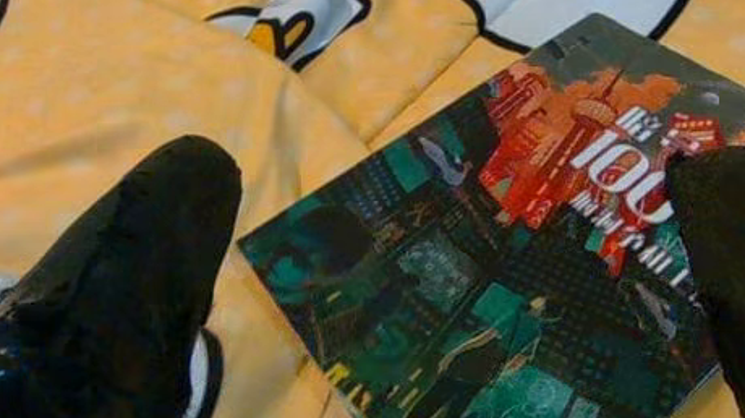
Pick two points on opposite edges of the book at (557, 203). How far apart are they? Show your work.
True span ≈ 14.3 cm
Opposite edges: (480, 88), (687, 396)
Span in the image = √((687 - 480)² + (396 - 88)²) = 371 px
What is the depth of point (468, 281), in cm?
23.0
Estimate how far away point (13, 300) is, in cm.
6.1
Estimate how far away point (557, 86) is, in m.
0.29
